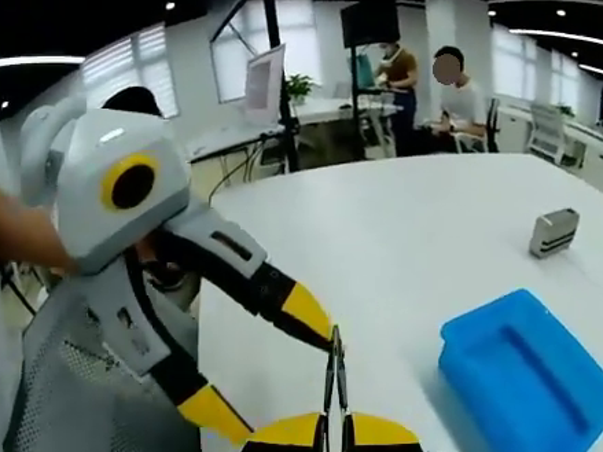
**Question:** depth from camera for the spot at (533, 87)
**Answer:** Approx. 373.2cm.

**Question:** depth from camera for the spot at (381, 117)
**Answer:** Approx. 229.3cm.

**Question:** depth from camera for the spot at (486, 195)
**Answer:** Approx. 54.7cm.

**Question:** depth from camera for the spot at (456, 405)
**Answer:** Approx. 19.0cm.

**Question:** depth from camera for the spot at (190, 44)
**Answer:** Approx. 360.8cm.

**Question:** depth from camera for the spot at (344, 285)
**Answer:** Approx. 35.6cm.

